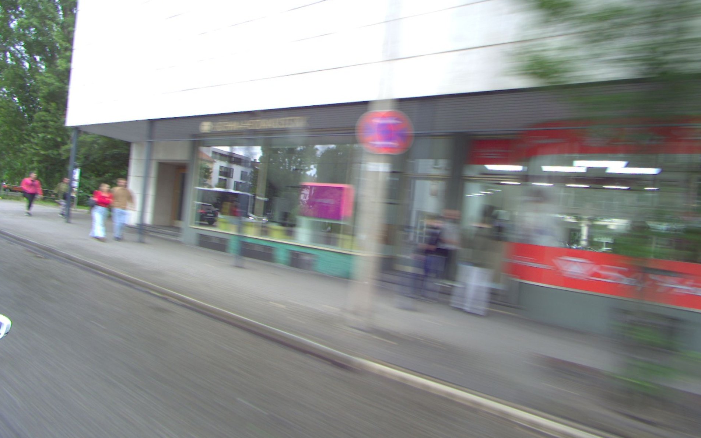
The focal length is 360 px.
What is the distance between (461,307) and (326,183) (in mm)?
5959

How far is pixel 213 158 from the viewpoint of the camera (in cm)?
1277

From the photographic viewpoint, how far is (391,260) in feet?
30.1

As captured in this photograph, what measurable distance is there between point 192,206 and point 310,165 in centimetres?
460

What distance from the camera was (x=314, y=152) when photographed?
10.9 metres

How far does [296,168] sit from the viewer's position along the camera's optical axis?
13447 millimetres

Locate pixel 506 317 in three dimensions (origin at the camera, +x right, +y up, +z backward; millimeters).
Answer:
(2919, -1778, -6761)

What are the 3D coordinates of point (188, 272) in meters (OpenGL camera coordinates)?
(-3.37, -1.08, -7.54)

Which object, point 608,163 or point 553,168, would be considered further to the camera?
point 553,168

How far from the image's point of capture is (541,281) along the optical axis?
6.83 meters

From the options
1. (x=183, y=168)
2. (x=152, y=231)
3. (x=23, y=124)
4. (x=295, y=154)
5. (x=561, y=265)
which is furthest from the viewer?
(x=23, y=124)

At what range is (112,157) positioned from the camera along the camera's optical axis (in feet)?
54.3

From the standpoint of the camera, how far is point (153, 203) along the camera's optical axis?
14828 millimetres

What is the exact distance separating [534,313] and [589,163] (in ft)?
10.2

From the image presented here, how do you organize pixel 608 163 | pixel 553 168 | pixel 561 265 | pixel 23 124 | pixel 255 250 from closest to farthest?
pixel 561 265 → pixel 608 163 → pixel 553 168 → pixel 255 250 → pixel 23 124

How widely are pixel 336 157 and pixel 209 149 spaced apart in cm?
438

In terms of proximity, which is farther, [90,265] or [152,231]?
[152,231]

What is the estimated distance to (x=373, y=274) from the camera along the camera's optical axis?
886 cm

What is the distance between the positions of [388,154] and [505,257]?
14.6ft

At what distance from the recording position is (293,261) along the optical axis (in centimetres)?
993

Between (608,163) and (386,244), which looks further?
(386,244)

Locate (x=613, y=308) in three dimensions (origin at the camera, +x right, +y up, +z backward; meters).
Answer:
(4.51, -1.47, -6.17)

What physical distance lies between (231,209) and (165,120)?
4.50 metres
